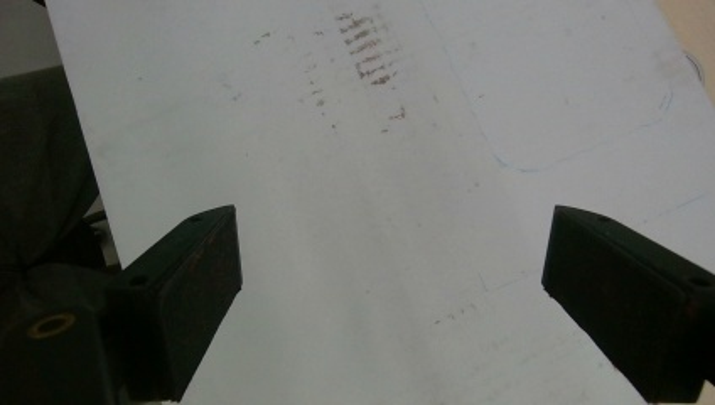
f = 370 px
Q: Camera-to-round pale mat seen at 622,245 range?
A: round pale mat not found
Q: Camera-to-white mat seen at 380,193 range?
A: 29.1 centimetres
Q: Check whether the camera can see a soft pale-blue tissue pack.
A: no
